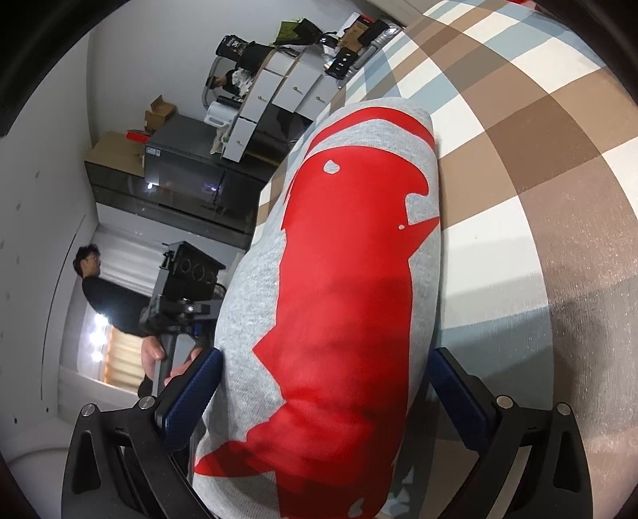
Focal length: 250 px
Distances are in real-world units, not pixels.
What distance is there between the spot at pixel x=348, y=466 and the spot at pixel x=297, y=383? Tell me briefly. Estimated: 4.0 cm.
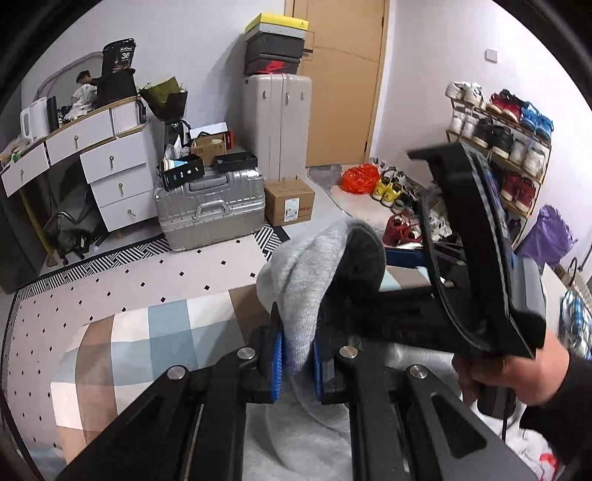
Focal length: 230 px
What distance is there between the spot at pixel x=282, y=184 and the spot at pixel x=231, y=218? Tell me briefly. Estimated: 32.6 cm.
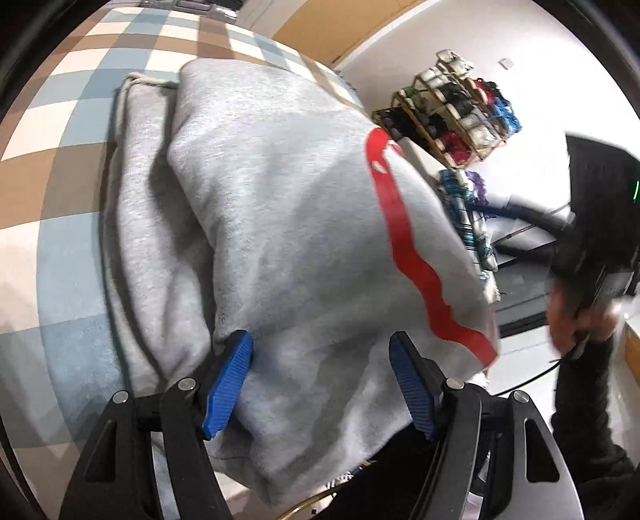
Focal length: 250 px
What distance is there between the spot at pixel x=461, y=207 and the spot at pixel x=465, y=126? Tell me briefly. Estimated: 97.9 cm.
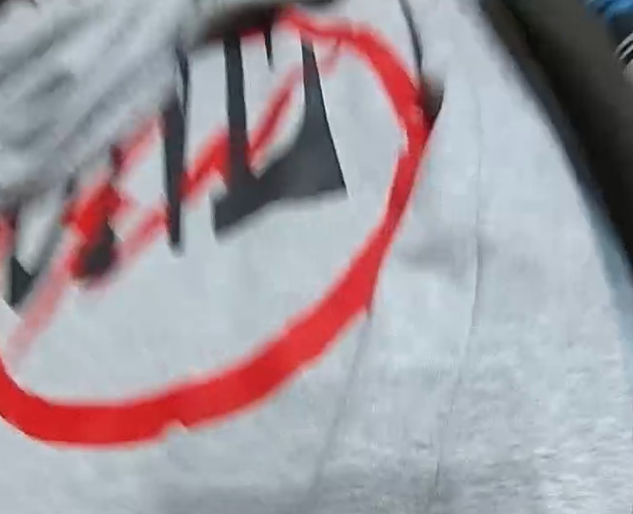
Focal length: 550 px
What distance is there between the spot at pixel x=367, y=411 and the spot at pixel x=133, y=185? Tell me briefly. Estimated: 17.0 cm.
